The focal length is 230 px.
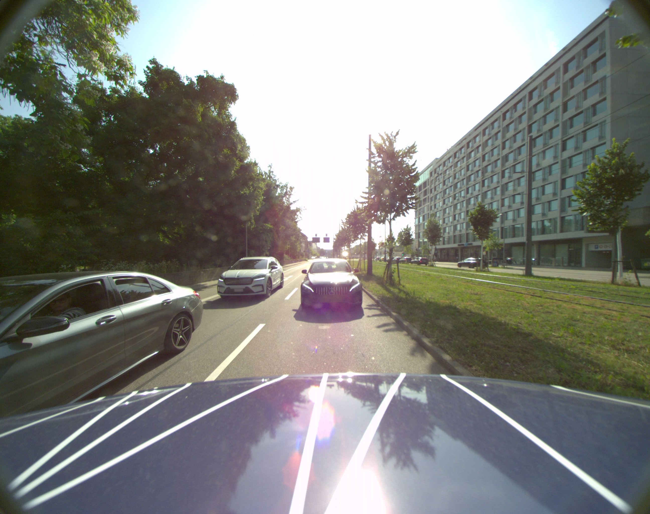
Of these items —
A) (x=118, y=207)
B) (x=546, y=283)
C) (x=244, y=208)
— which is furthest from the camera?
(x=244, y=208)

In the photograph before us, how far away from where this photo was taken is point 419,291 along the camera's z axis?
392 inches

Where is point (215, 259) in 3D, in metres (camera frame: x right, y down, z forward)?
(-9.01, 0.04, 18.54)

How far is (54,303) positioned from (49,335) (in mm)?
337

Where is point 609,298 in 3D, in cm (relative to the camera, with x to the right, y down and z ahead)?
(1004, 137, 809)

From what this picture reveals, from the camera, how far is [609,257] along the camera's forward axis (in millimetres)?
32831

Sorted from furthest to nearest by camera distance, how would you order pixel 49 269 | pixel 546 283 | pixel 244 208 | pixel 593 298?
pixel 244 208, pixel 546 283, pixel 593 298, pixel 49 269

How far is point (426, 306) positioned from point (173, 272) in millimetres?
12009

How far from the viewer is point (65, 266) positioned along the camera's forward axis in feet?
25.2

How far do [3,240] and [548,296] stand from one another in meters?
17.2

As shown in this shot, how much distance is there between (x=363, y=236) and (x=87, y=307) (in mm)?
19754

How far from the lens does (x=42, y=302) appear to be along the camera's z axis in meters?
2.27

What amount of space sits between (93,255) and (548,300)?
17917 mm

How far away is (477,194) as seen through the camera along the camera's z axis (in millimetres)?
53125

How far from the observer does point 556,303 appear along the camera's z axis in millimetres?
6649

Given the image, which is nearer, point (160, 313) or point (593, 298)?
point (160, 313)

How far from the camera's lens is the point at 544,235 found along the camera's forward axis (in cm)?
3650

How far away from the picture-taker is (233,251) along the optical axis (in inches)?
850

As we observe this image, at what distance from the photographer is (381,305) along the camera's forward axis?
23.1 feet

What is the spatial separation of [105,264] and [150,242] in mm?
2206

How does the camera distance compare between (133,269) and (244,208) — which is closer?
(133,269)

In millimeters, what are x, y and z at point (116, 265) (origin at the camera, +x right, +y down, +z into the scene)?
(-8944, 244, 9751)

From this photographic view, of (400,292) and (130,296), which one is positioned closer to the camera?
(130,296)
